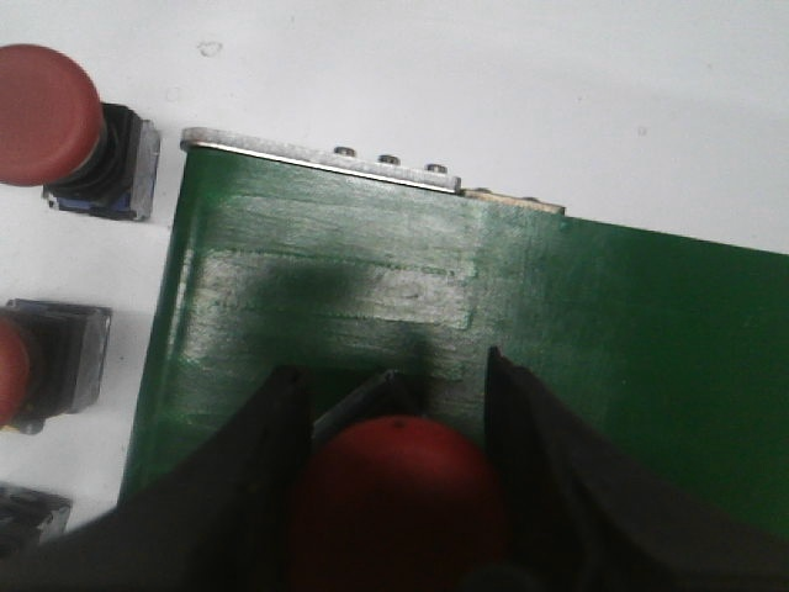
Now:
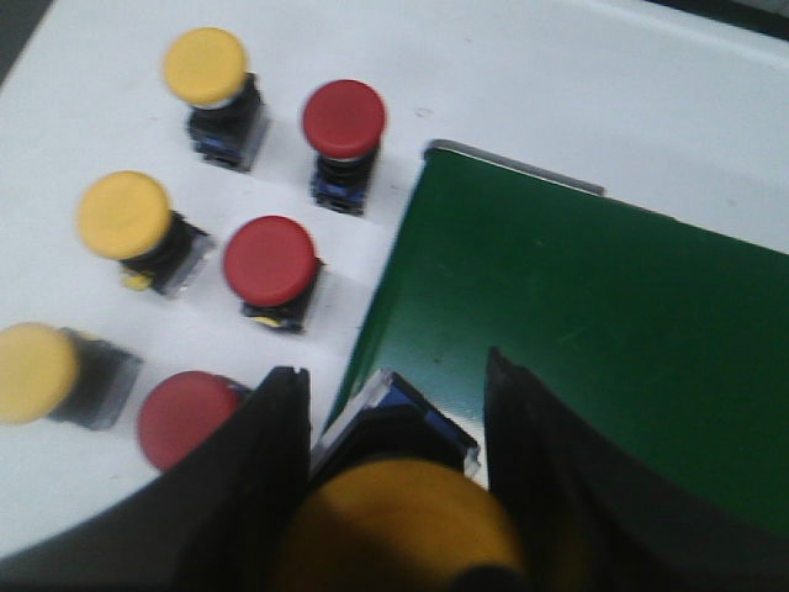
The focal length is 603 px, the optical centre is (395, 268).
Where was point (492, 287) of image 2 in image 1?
[308, 353]
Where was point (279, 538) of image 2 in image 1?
on the gripper
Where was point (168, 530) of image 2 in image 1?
on the gripper
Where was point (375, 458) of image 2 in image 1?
on the gripper
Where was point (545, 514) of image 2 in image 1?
on the gripper
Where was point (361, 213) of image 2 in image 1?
[144, 218]
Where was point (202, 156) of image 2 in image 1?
out of view
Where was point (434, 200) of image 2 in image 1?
[202, 230]
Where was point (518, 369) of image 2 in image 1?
on the gripper
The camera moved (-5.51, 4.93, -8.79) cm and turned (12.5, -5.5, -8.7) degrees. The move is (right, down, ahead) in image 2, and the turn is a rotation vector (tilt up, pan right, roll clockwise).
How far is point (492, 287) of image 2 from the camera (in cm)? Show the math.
Match in image 1: (308, 353)
Lens distortion: small
With the camera's turn undone = (308, 353) rotated by (-12.5, 5.5, 8.7) degrees = (341, 481)
Shift in y = 481 - 287 = 194 px
Pixels from centre = 481 - 268 = 213 px
Depth = (focal length * move down - pixels from centre * move ahead) / shift = (603 * 4.93 - 213 * (-8.79)) / 194 = (2972.79 - (-1872.27)) / 194 = 4845.06 / 194 = 25.0 cm
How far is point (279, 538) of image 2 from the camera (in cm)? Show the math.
Match in image 1: it moves with the camera, so can't triangulate
Estimated depth ~ 10.2 cm
